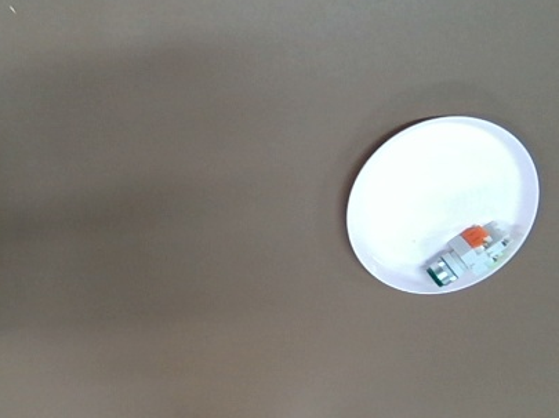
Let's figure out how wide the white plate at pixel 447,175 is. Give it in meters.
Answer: Around 0.188 m, I'd say.
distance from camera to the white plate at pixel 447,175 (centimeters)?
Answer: Maybe 52.3 cm.
